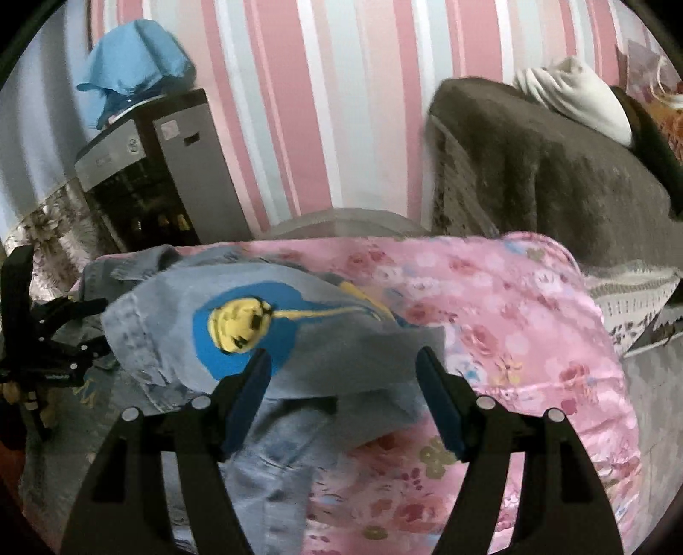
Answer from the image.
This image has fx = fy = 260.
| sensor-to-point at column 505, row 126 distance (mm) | 254 |
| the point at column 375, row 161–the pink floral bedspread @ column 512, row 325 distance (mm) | 628 |
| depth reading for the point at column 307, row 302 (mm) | 171 |
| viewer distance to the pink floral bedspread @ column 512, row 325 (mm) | 205 |
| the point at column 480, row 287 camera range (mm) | 244 |
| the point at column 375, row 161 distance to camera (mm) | 697 |
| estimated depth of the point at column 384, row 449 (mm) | 153 |
